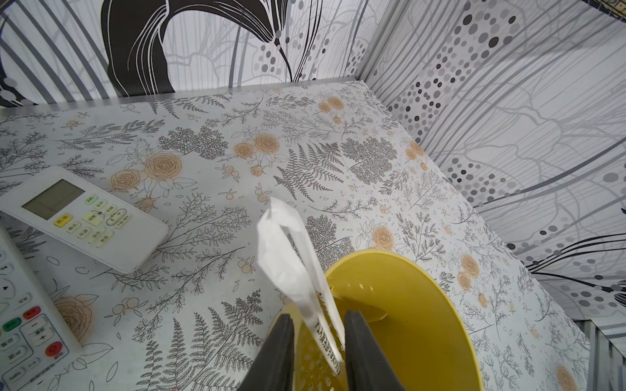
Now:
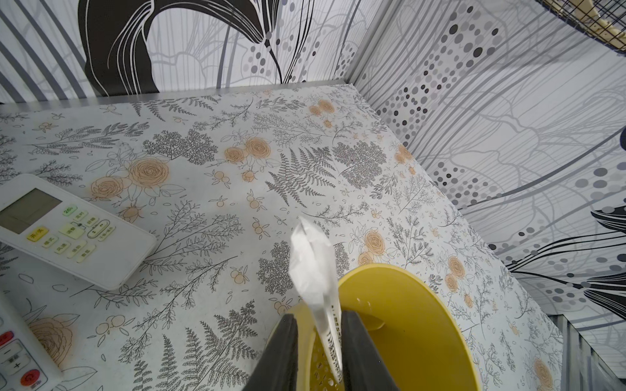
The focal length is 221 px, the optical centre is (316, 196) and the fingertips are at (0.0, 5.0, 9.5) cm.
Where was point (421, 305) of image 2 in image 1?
[422, 295]
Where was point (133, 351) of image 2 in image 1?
[145, 331]
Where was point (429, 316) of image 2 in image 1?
[432, 307]
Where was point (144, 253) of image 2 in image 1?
[156, 241]
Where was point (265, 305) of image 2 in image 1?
[271, 294]
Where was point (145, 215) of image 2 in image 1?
[159, 206]
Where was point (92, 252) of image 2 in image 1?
[110, 238]
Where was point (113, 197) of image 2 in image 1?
[131, 189]
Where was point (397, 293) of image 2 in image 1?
[397, 281]
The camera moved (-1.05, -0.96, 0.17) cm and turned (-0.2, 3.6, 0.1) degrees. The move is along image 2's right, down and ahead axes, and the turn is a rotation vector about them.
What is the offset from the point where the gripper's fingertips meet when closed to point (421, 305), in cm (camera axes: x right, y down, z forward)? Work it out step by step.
Match in image 1: (422, 295)
Lens distortion: small
With the camera's turn undone = (422, 295) rotated by (0.2, -3.6, -0.1) degrees = (405, 291)
Shift in x = 405 - 421 = -16 px
Pixels from centre = 405 - 316 = 89 px
Depth = (focal length × move right - pixels from centre × move ahead) / shift = (221 × (-1.05) - 89 × 0.17) / (-16) = (-232.05 - 15.13) / (-16) = -247.18 / (-16) = 15.4 cm
Right of the camera ≈ 7.3 cm
Down from the camera ≈ 7.1 cm
From the fingertips = (right, down, depth) - fingertips = (7.3, 7.1, 15.4) - (0.0, 5.0, 9.5) = (7.3, 2.1, 5.9) cm
Between the fingers? no
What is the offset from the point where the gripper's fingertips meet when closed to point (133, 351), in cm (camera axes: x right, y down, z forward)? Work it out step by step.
Match in image 1: (145, 331)
Lens distortion: small, but non-square pixels can throw off triangulation
Depth ≈ 18.9 cm
Right of the camera ≈ -15.8 cm
Down from the camera ≈ 12.4 cm
From the fingertips = (right, down, depth) - fingertips = (-15.8, 12.4, 18.9) - (0.0, 5.0, 9.5) = (-15.8, 7.4, 9.4) cm
Between the fingers? no
